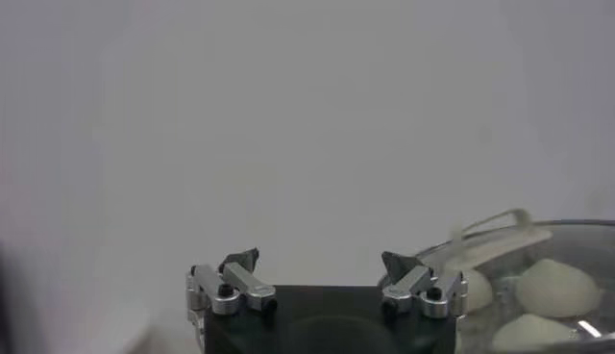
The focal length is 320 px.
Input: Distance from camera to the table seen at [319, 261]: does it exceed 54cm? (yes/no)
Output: yes
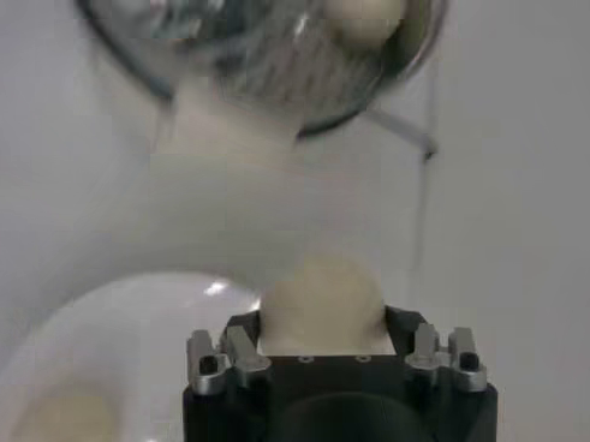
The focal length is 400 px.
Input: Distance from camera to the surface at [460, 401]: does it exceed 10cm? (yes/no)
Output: yes
